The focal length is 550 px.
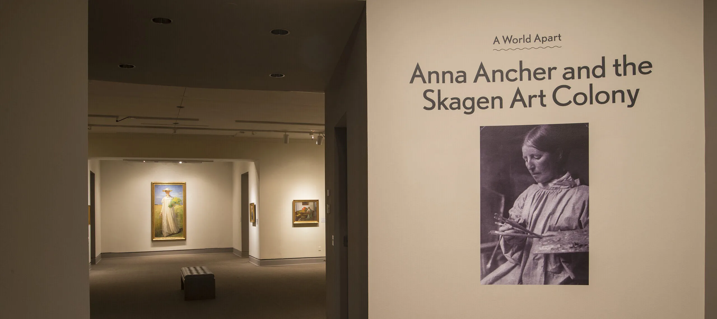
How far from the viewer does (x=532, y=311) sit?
3.59 metres

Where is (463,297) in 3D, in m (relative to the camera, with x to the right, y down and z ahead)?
(0.70, 0.92, 3.63)

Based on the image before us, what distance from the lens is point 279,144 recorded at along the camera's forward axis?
16219 mm

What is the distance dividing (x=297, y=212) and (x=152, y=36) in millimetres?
11705

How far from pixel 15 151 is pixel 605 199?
10.8ft

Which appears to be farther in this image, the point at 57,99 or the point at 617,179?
the point at 617,179

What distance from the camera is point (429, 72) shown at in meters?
3.70

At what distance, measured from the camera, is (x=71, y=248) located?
2.46m

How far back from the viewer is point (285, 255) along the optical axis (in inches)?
637

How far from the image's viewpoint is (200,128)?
13680 mm

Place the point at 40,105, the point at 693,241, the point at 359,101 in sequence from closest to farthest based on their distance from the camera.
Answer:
the point at 40,105 < the point at 693,241 < the point at 359,101

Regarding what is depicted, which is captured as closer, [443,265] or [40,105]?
[40,105]

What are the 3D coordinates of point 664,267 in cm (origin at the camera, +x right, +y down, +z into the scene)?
(199, 70, 355)

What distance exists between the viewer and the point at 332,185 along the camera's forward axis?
673cm

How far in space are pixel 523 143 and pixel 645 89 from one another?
873 mm

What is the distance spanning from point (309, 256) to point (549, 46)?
13585mm

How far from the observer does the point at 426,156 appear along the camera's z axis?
3662 millimetres

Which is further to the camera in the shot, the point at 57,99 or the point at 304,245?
the point at 304,245

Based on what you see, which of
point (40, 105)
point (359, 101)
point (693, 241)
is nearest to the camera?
point (40, 105)

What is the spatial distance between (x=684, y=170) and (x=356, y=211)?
90.0 inches

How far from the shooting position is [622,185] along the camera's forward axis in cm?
356

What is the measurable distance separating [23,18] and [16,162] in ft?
1.87

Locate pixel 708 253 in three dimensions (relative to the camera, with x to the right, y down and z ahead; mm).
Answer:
(2241, 602, 3490)
